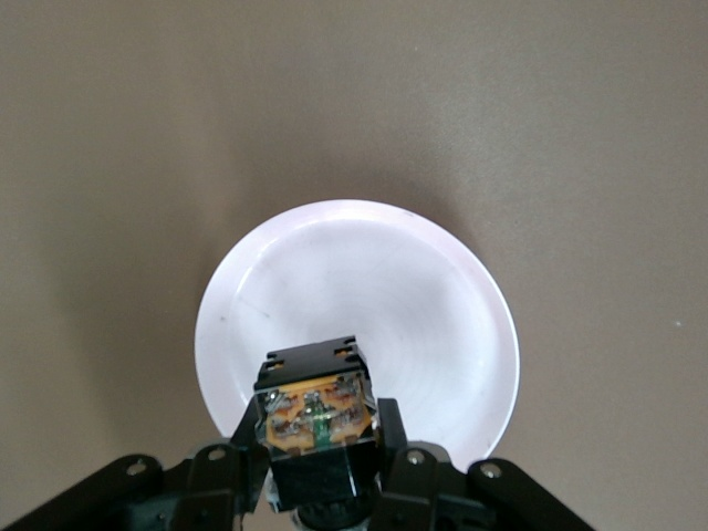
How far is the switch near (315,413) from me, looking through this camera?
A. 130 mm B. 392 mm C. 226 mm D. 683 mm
A
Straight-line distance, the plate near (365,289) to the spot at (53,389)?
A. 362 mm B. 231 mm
B
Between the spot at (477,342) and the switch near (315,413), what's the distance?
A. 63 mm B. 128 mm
B
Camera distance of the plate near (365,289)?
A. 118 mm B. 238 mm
B
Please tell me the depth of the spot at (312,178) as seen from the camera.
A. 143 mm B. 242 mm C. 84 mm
B
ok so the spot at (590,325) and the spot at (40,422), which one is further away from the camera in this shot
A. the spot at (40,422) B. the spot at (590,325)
A
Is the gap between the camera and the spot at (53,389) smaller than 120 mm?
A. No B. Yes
A
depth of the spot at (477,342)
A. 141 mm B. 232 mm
B
